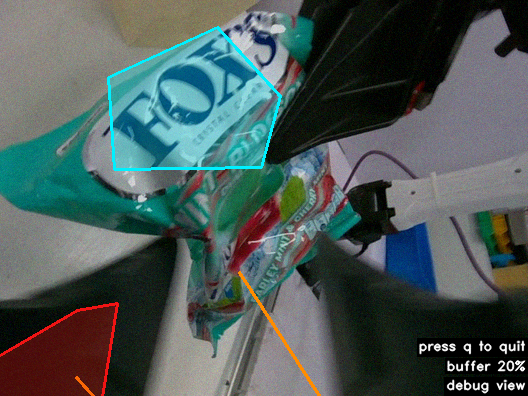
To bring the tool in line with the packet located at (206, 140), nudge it left.
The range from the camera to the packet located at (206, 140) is 10.5 cm.
